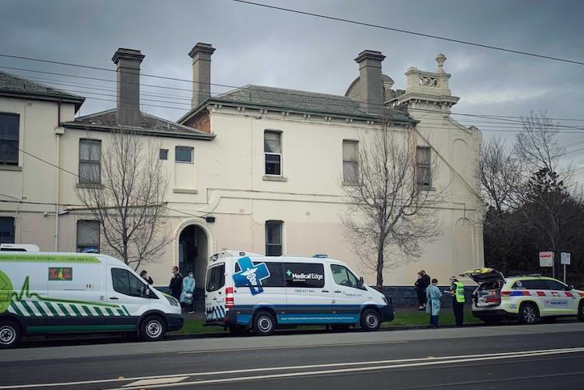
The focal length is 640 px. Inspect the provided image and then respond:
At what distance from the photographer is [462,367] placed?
429 inches

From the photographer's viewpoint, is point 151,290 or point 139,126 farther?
point 139,126

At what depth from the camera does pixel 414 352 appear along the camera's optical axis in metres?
13.0

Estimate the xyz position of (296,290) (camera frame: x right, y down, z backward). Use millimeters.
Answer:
(117, 2801, -18730)

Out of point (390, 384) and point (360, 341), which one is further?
point (360, 341)

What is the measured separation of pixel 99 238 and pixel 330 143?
37.8 feet

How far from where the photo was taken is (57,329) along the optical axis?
1577cm

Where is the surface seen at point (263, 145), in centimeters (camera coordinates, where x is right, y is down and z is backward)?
(-126, -221, -2857)

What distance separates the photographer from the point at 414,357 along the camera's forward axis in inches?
480

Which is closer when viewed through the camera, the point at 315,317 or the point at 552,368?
the point at 552,368

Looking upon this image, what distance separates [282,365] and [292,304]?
7391 mm

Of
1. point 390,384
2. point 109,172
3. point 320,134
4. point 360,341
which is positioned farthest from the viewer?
point 320,134

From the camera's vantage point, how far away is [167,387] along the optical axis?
896cm

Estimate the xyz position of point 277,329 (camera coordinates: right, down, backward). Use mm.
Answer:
(-459, 4237, -20134)

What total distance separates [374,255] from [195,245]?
330 inches

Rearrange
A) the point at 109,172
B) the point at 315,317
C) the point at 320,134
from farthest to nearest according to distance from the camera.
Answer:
1. the point at 320,134
2. the point at 109,172
3. the point at 315,317

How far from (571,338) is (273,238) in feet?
48.5

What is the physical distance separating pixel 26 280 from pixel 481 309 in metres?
15.0

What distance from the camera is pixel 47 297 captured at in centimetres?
1573

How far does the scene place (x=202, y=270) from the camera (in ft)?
91.5

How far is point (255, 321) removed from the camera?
18038mm

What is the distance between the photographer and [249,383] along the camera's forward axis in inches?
366

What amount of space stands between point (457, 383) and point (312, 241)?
1973 cm
